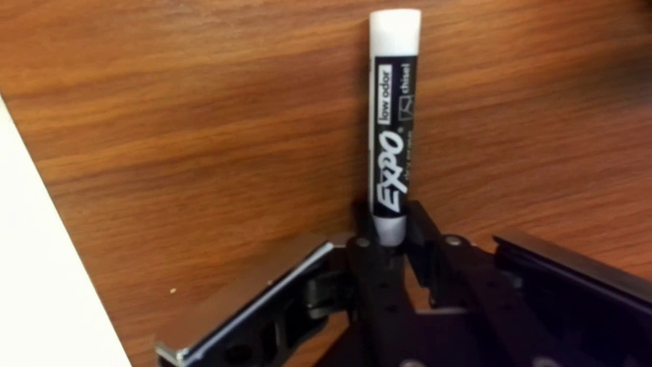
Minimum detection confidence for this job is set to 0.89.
Input: Length of the straight line joining the spot at column 197, row 134 and the spot at column 636, row 186? In mm, please.
Output: 197 millimeters.
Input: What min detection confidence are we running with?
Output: The minimum detection confidence is 0.89.
Input: So how far away from us is the spot at column 636, row 186 in this picture? In mm, please.
Output: 174 millimeters.
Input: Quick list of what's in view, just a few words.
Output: Expo marker, black gripper, wood-grain surface, white area at left
Input: how far the marker at column 393, row 132 from the spot at column 580, row 342
In mm, please.
Output: 85 millimeters.
Input: what is distance of the marker at column 393, row 132 to the camera
In mm, please.
Output: 137 millimeters.
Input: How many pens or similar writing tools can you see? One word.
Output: One
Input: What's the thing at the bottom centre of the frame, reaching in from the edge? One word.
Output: Gripper
